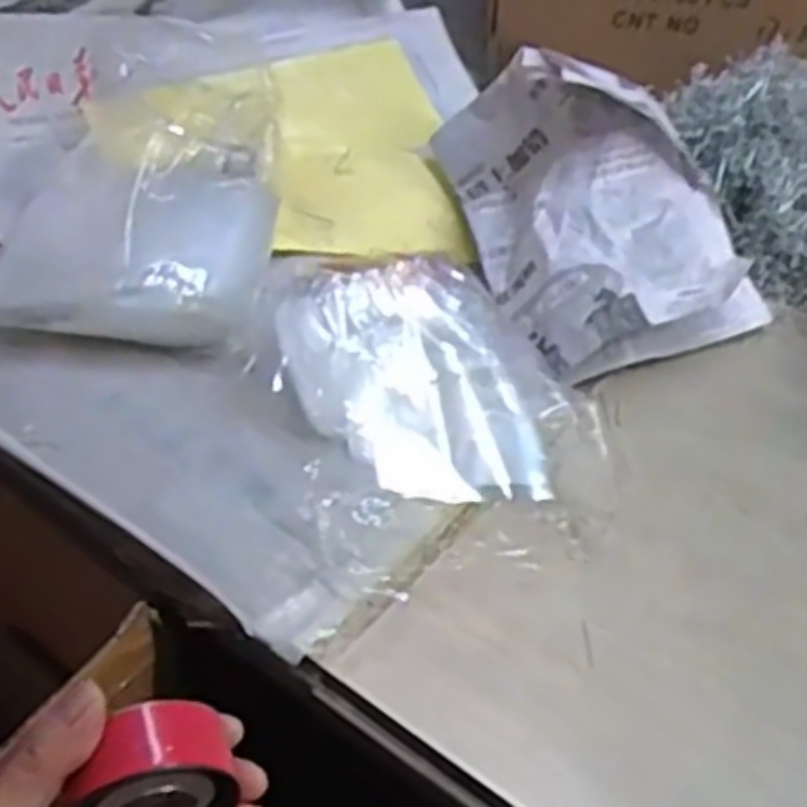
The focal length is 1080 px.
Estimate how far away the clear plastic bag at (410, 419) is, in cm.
69.3
